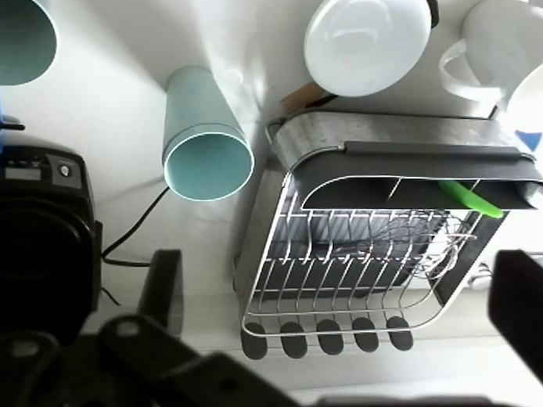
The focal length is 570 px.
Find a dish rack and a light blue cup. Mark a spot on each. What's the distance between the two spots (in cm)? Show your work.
Dish rack: at (362, 249), depth: about 78.0 cm
Light blue cup: at (206, 149), depth: about 59.6 cm
Gap in the image plane: about 23.7 cm
Depth gap = 78.0 - 59.6 = 18.4 cm
Distance = sqrt(gap in the image plane^2 + depth gap^2) = sqrt(23.7^2 + 18.4^2) = 30.0 cm
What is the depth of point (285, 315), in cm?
86.4
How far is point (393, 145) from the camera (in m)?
0.602
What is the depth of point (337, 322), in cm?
88.3
